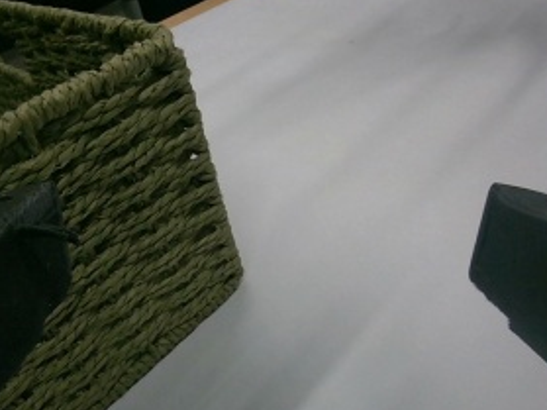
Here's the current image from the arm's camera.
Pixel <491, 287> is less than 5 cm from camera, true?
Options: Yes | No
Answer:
No
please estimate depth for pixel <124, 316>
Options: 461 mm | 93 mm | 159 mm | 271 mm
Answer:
159 mm
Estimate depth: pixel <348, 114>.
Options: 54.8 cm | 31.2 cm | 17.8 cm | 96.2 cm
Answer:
31.2 cm
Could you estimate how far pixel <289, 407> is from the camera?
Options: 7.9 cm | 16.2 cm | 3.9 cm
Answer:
16.2 cm
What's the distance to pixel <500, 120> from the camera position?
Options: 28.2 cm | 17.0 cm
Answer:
28.2 cm
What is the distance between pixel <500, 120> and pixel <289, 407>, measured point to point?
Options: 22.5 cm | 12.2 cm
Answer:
22.5 cm
